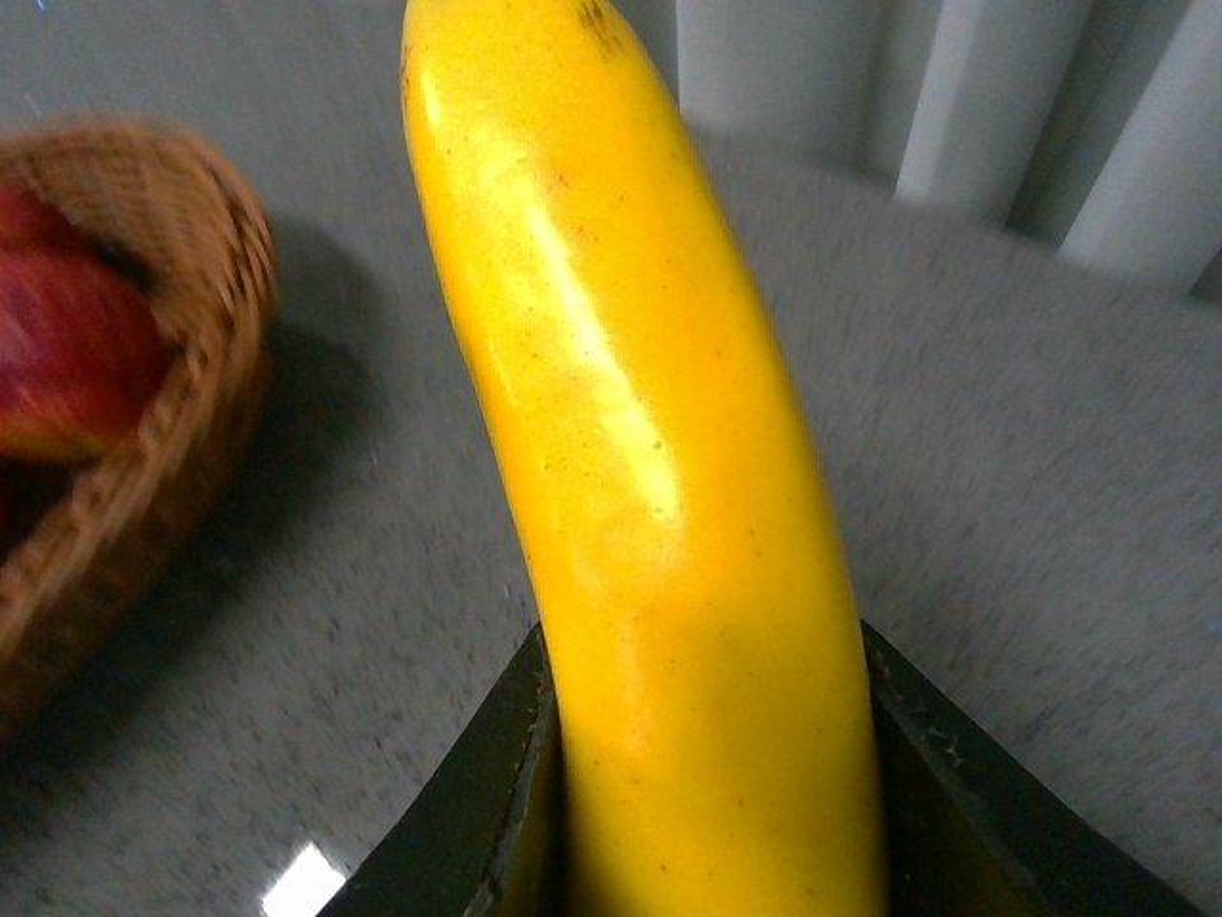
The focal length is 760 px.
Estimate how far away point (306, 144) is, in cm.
40.2
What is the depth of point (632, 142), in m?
0.082
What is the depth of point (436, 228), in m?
0.089
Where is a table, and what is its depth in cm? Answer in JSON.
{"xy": [1032, 480], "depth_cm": 25.3}
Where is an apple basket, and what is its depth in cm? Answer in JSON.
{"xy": [165, 461], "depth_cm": 22.8}
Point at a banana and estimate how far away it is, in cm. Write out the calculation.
Position in the image: (631, 495)
Endpoints: (507, 488), (804, 424)
Size in pixels = √((804 - 507)² + (488 - 424)²) = 304 px
Physical size ≈ 3.2 cm
Distance from the camera = focal length × physical size / size in pixels = 760 × 3.2 / 304 = 8.0 cm
